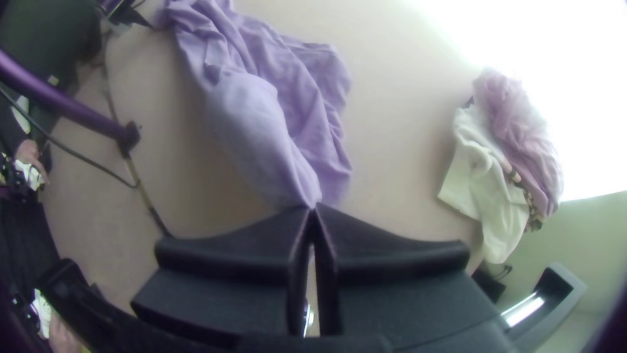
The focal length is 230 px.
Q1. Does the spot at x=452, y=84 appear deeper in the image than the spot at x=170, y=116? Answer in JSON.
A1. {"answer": true}

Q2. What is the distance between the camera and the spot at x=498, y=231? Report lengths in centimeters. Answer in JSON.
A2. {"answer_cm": 28.4}

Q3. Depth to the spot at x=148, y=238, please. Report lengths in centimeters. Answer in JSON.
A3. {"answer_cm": 27.3}

